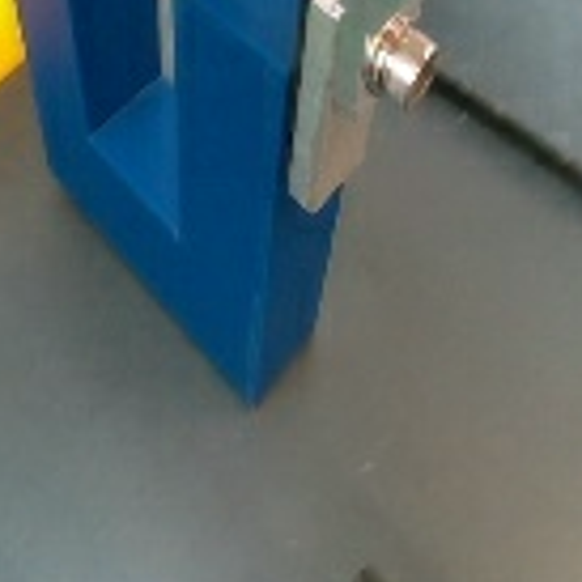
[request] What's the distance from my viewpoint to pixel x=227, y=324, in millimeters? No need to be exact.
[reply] 195
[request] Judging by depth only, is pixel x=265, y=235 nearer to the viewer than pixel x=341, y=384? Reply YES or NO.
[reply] YES
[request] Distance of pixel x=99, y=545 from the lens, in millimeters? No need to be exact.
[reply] 180
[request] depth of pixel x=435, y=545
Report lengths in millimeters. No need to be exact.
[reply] 189
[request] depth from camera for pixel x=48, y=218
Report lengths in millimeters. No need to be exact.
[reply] 227
